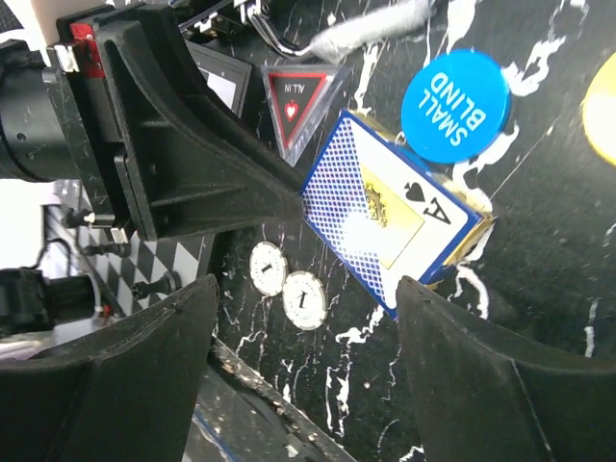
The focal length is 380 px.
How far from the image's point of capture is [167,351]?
99 mm

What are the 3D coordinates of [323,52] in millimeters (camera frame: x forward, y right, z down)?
(215, 9, -104)

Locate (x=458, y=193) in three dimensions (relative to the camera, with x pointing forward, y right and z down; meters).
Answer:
(0.170, 0.068, -0.019)

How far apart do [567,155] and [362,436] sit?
0.189 m

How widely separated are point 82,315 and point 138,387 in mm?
485

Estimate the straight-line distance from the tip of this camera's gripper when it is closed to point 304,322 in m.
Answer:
0.111

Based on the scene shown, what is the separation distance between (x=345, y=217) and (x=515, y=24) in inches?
4.43

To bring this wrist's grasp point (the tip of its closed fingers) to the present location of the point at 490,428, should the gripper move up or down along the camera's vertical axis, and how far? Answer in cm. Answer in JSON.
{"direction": "down", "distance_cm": 1.8}

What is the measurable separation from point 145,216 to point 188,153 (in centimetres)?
3.6

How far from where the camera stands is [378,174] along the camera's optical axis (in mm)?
184

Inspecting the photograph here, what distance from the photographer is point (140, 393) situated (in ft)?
0.273

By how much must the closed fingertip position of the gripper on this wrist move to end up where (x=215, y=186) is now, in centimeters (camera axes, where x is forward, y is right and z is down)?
(3.7, -4.5, -4.4)

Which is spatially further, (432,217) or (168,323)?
(432,217)

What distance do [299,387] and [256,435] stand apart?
0.086m

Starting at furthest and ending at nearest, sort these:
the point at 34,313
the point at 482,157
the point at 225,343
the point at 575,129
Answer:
the point at 34,313, the point at 225,343, the point at 482,157, the point at 575,129

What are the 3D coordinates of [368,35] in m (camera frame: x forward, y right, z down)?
(0.195, 0.031, -0.104)

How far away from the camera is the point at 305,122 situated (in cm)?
23.1

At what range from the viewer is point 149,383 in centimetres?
8.8

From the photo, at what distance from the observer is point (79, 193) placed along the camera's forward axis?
22.84 inches

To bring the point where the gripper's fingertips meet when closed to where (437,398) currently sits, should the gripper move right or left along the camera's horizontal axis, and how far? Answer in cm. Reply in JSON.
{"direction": "right", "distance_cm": 3.7}

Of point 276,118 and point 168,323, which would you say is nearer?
point 168,323

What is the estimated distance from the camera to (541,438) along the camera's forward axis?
60 mm

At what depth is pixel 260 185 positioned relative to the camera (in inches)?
7.51

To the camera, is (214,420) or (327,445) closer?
(327,445)

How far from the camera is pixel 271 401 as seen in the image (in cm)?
31.4

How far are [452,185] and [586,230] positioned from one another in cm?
5.5

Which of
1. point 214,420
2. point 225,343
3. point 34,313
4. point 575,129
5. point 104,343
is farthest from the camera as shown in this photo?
point 34,313
